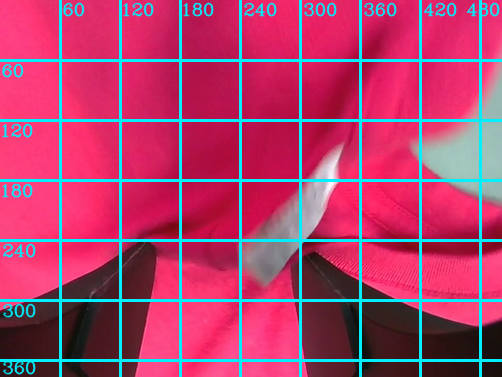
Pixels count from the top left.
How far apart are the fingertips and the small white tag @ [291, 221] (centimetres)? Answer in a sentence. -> The small white tag @ [291, 221] sits 3.4 centimetres from the gripper's fingertips.
